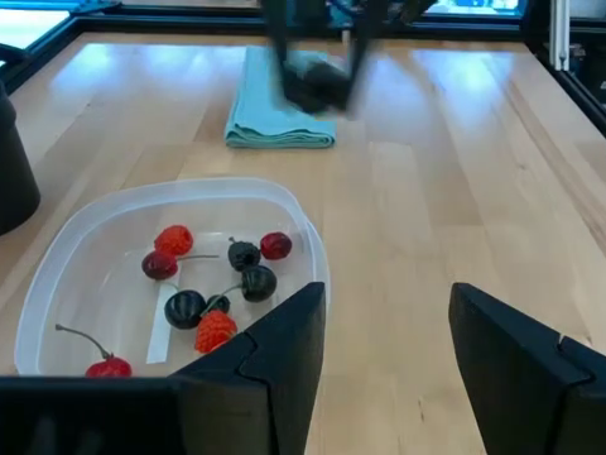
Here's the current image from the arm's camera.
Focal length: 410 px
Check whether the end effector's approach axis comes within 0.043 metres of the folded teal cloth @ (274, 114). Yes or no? no
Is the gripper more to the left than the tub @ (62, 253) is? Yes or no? no
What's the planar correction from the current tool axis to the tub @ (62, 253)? left 0.193 metres, then down 0.045 metres
